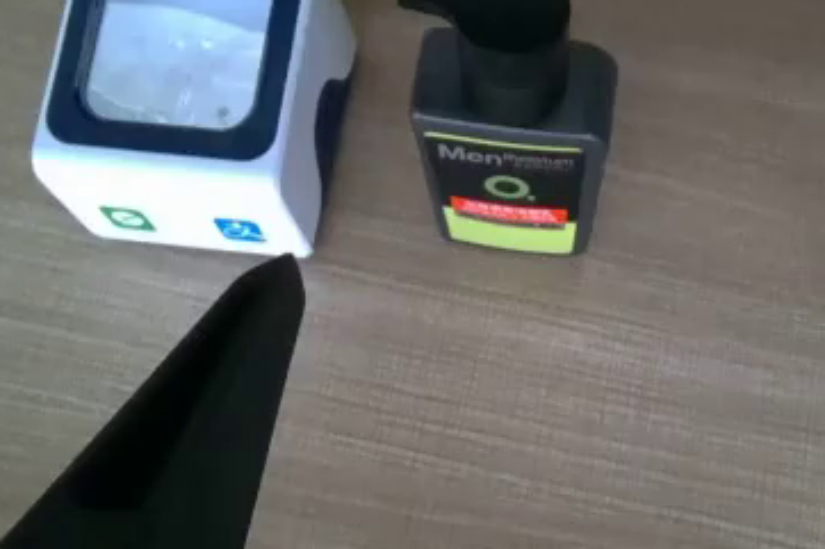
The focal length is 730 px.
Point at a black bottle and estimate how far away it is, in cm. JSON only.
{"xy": [516, 85], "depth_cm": 20.7}
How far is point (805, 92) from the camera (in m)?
0.343
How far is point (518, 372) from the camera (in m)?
0.305
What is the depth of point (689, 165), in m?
0.332
